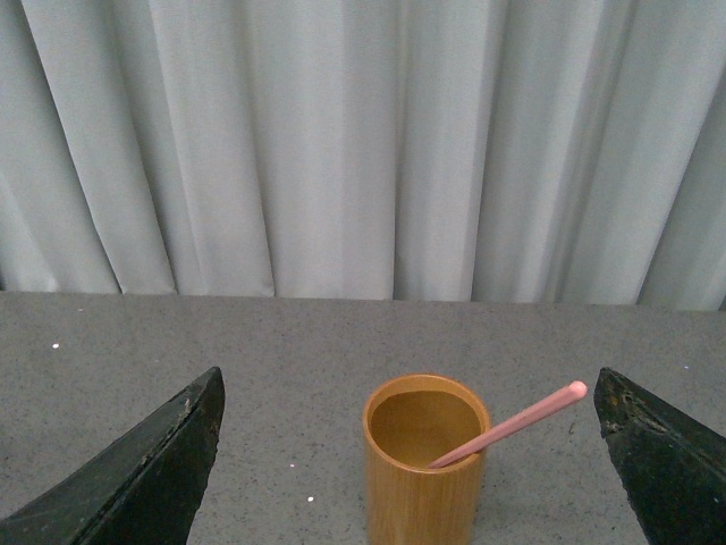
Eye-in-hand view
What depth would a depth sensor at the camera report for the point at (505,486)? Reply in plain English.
The camera is 38.7 centimetres from the point at (505,486).
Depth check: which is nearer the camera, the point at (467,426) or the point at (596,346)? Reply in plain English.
It looks like the point at (467,426) is nearer.
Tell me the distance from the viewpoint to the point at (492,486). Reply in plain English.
Estimated at 38.7 centimetres.
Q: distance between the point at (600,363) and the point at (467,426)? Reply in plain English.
My estimate is 29.3 centimetres.
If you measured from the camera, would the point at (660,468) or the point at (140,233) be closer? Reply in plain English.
The point at (660,468), it seems.
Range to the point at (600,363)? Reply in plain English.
Maybe 52.3 centimetres.
